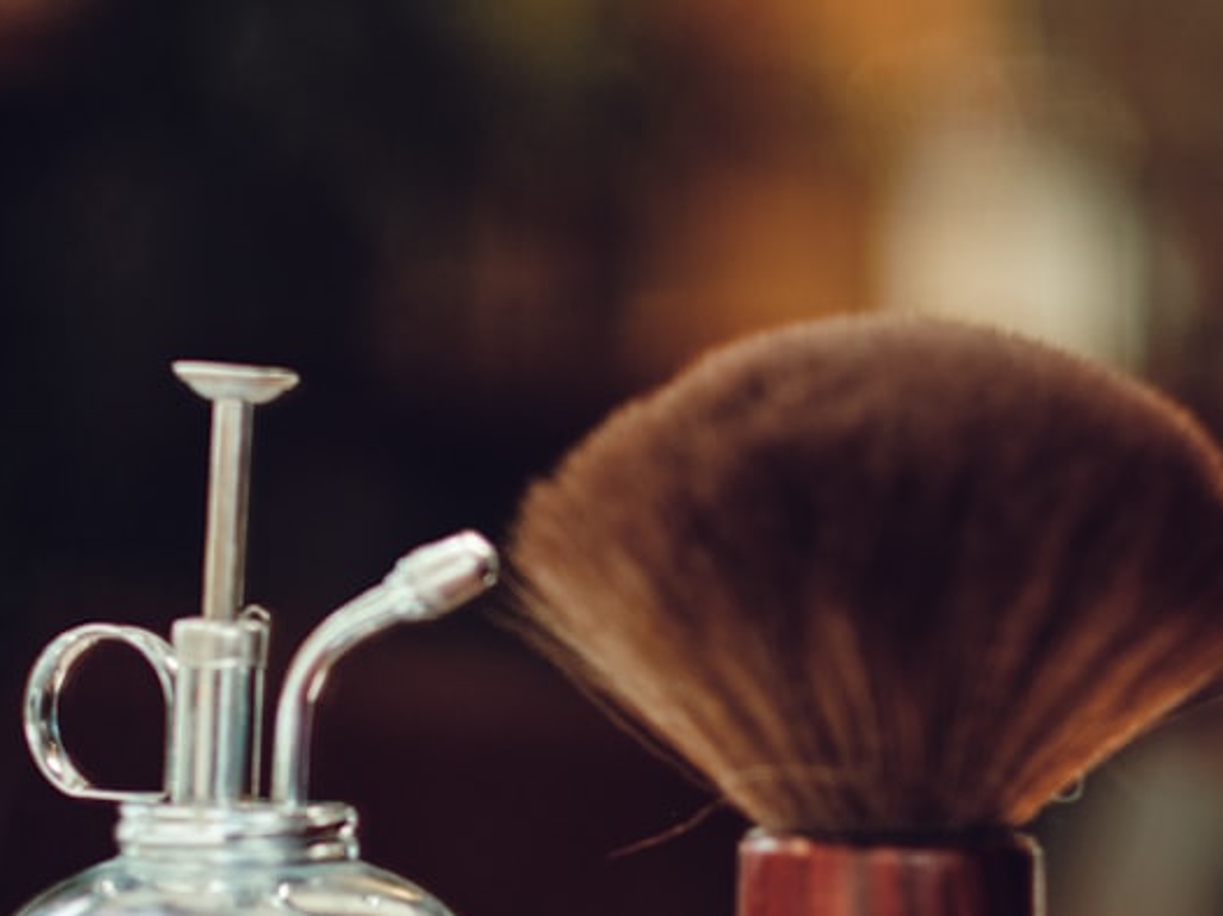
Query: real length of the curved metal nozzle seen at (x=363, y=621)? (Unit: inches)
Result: 1.9 in.
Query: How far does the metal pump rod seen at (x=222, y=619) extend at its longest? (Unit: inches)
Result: 2.6 in.
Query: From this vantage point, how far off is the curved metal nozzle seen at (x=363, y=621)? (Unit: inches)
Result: 27.3 in.
